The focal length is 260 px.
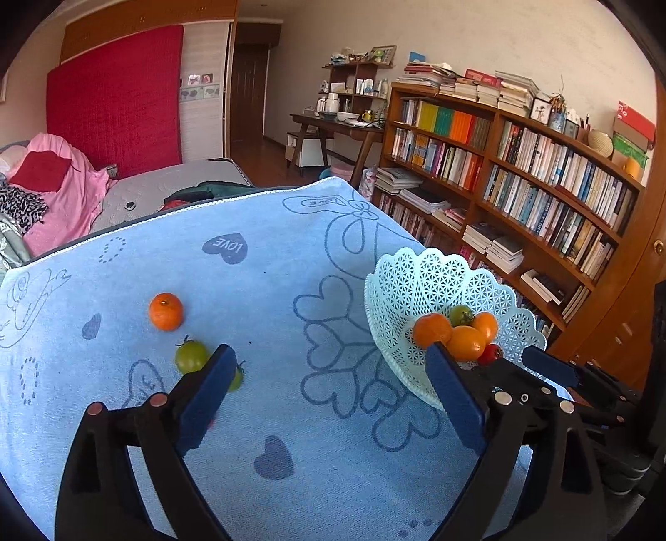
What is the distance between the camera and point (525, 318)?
9.44 inches

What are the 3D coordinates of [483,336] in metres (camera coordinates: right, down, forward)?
(0.160, 0.065, 0.229)

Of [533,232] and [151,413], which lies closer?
[151,413]

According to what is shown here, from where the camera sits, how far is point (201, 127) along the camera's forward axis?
2493 mm

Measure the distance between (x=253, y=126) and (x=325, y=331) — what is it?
555.3 centimetres

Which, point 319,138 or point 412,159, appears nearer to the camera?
point 412,159

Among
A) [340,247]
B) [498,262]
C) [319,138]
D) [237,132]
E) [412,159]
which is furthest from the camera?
[237,132]

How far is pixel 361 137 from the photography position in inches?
63.11

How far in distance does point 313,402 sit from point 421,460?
0.11 meters

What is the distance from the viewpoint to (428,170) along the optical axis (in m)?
1.48

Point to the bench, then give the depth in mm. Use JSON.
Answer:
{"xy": [291, 291], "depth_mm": 293}

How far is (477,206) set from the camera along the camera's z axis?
1.21 metres

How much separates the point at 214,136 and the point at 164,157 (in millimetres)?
756

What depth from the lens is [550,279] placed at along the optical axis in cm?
102.0

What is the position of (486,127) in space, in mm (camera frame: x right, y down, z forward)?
(855, -803, 1037)

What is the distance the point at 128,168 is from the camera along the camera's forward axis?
6.501 ft

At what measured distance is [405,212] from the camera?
1743 millimetres

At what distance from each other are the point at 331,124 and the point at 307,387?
2.01 meters
